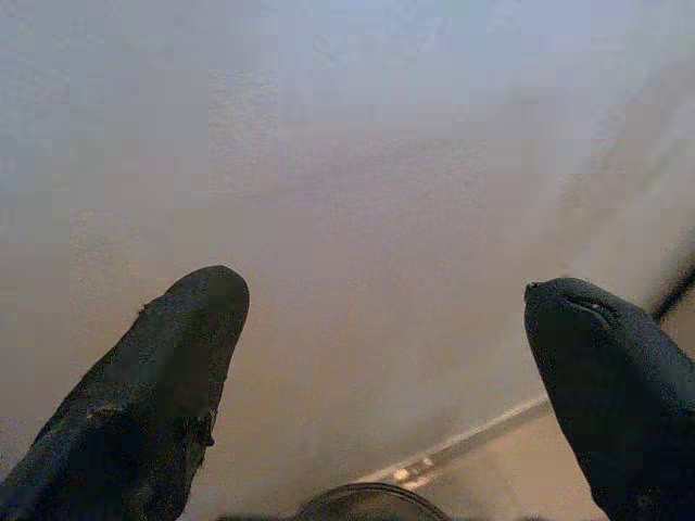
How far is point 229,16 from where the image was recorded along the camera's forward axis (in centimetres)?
16.1

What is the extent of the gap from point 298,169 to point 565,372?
0.166 metres

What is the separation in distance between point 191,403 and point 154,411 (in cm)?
1.0

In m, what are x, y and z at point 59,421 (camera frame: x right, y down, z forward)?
(-0.039, 0.022, 0.058)

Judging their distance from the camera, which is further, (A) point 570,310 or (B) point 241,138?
(B) point 241,138

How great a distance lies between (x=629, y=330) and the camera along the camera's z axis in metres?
0.072

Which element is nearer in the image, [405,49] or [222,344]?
[222,344]

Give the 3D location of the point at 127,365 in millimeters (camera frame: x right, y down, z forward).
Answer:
(-33, 16, 65)

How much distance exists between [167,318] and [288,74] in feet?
0.461

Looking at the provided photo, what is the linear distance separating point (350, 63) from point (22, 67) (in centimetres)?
12.0

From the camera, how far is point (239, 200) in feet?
0.715

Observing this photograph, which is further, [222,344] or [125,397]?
[222,344]

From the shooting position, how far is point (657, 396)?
0.062 meters

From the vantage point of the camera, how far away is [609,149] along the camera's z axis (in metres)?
0.329

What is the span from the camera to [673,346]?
0.069 m

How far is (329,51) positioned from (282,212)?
0.278ft

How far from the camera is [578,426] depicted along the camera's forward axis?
0.080 meters

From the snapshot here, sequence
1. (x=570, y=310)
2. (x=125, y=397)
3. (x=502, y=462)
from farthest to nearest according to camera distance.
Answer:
(x=502, y=462), (x=570, y=310), (x=125, y=397)

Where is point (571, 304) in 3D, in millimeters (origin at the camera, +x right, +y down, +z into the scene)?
(42, 9, 84)

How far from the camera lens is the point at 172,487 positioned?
0.228ft

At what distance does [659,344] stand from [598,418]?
0.016 metres

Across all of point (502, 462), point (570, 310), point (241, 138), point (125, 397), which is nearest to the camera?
point (125, 397)

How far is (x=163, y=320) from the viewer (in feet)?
0.244
